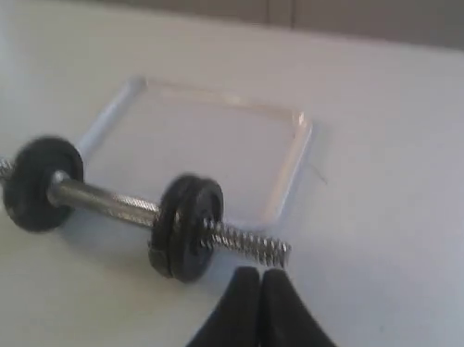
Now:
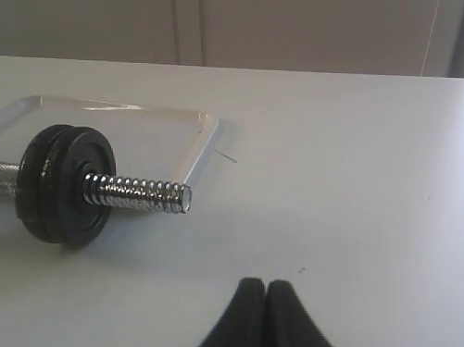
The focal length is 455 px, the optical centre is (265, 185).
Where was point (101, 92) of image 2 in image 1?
[199, 76]
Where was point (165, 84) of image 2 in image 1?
[260, 68]
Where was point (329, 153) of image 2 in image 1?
[421, 178]
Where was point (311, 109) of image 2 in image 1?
[407, 114]
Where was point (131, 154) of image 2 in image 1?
[231, 164]
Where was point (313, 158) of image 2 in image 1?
[404, 185]
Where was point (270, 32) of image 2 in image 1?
[371, 0]
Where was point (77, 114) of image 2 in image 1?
[180, 106]
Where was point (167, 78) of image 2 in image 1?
[261, 58]
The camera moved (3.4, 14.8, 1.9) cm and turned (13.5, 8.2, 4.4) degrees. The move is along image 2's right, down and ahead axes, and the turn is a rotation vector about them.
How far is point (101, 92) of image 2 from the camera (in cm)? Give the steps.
Same point in image 1: (199, 76)
Lens distortion: small
With the camera's turn undone = (199, 76) rotated by (-13.5, -8.2, -4.4) degrees = (129, 191)
Disparity in y = 191 - 92 = 99 px
Pixels from centre = 191 - 185 = 6 px
Depth = (focal length × move down - pixels from centre × move ahead) / disparity = (455 × 14.8 - 6 × 1.9) / 99 = (6734 - 11.4) / 99 = 6722.6 / 99 = 67.9 cm
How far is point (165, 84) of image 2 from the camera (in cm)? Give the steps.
Same point in image 1: (260, 68)
Lens distortion: small
With the camera's turn undone = (260, 68) rotated by (-13.5, -8.2, -4.4) degrees = (191, 180)
Disparity in y = 180 - 84 = 96 px
Pixels from centre = 180 - 185 = -5 px
Depth = (focal length × move down - pixels from centre × move ahead) / disparity = (455 × 14.8 - (-5) × 1.9) / 96 = (6734 - (-9.5)) / 96 = 6743.5 / 96 = 70.2 cm
